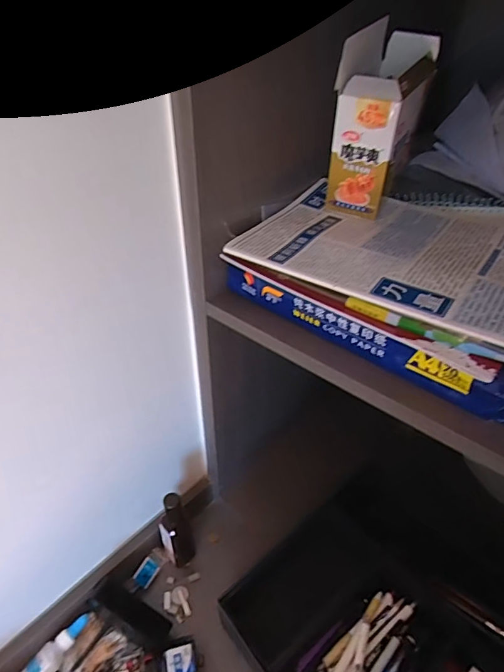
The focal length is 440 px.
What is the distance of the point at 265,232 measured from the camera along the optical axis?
0.48 metres

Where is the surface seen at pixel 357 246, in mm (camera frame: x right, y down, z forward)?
(106, -90, 442)

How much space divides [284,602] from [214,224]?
489 millimetres

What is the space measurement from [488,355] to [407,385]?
7.5 centimetres

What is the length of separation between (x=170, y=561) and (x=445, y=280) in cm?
53.5

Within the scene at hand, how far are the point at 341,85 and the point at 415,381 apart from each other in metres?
0.29

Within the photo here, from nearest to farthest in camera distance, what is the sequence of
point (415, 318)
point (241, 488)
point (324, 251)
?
point (415, 318) < point (324, 251) < point (241, 488)

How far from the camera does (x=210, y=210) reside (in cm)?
43.4

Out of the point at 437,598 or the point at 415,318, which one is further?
the point at 437,598

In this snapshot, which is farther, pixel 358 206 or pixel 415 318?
pixel 358 206

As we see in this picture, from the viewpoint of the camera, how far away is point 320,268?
0.41 metres

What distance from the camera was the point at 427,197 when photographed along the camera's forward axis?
1.749 ft

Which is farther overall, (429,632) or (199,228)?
(429,632)

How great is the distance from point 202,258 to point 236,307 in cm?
6.5

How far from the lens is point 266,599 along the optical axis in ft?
1.91

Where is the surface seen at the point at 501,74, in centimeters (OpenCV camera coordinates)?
(34.9, -36.5, 61.4)

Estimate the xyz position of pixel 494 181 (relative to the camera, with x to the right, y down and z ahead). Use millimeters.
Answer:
(297, -190, 540)

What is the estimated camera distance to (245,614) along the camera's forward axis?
21.24 inches

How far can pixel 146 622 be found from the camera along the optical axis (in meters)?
0.56

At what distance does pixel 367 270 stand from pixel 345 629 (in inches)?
16.70

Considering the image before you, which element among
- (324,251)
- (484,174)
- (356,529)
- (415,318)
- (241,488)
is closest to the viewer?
(415,318)

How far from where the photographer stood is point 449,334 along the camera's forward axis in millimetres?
350

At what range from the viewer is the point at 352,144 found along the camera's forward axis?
0.45 meters
